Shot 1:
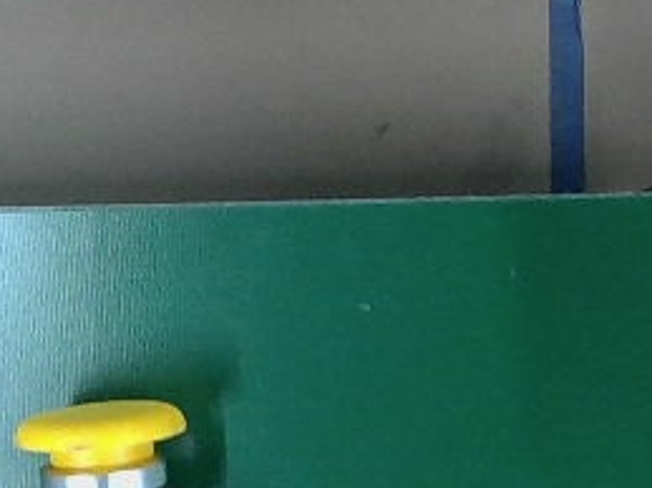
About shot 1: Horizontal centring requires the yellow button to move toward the right.
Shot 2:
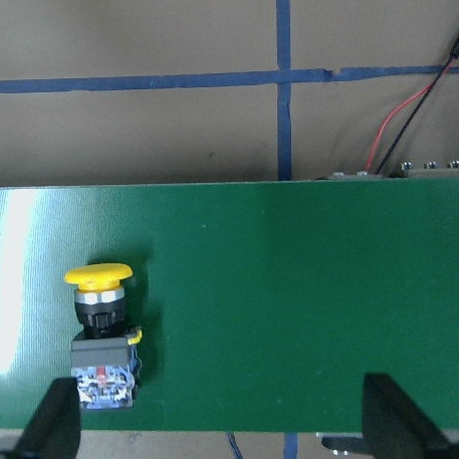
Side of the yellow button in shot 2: left.
